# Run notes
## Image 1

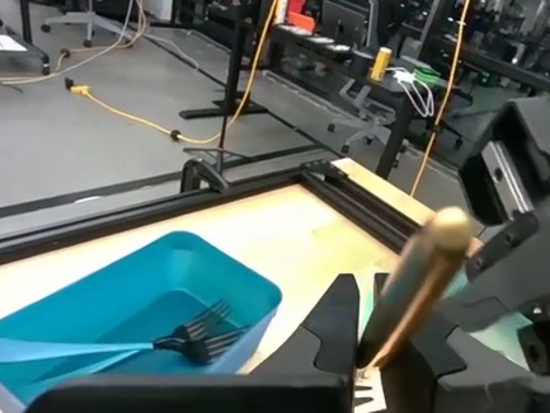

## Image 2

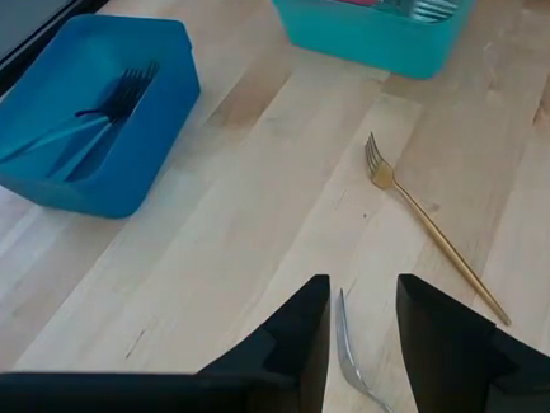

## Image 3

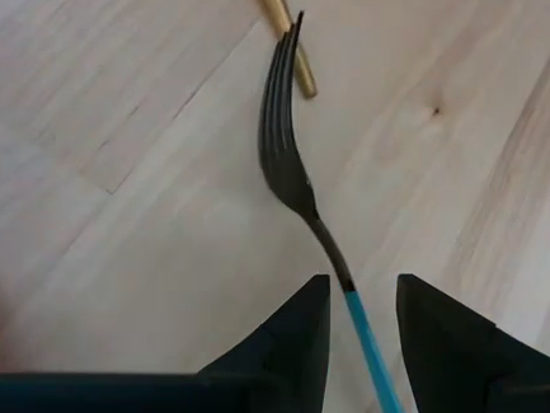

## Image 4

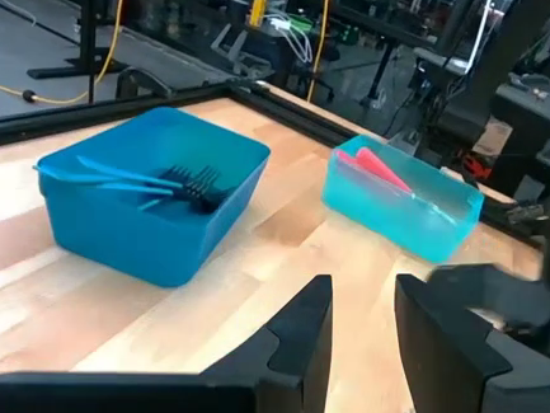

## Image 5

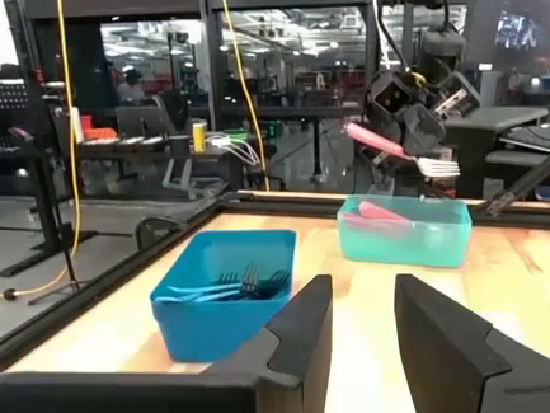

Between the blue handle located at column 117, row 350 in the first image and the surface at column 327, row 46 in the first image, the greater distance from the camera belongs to the surface at column 327, row 46 in the first image.
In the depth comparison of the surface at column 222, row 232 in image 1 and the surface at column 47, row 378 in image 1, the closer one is the surface at column 47, row 378 in image 1.
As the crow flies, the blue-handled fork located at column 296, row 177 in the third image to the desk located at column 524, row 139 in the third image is 0.093 meters.
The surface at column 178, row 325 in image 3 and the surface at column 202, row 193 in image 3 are 0.036 meters apart.
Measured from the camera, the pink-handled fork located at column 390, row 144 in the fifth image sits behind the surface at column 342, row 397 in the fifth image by 0.228 meters.
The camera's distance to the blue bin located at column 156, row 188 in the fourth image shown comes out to 0.379 meters.
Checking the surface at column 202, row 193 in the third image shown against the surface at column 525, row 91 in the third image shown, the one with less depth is the surface at column 202, row 193 in the third image shown.
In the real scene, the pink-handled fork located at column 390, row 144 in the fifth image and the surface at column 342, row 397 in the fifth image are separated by 0.349 meters, point to point.
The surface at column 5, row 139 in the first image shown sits 2.238 meters from the camera.
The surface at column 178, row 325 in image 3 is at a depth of 0.111 meters.
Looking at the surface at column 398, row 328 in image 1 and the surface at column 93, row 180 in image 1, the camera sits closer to the surface at column 398, row 328 in image 1.
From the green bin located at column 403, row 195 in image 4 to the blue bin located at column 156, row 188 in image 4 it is 0.258 meters.
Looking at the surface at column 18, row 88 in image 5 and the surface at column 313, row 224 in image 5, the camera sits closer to the surface at column 313, row 224 in image 5.
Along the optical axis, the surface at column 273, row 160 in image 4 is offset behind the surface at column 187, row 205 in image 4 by 0.157 meters.
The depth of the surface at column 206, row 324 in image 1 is 0.385 meters.
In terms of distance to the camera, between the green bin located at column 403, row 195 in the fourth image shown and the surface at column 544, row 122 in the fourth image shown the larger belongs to the surface at column 544, row 122 in the fourth image shown.
